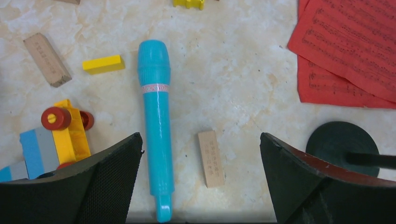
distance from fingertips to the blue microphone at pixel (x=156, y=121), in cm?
roughly 12.1 cm

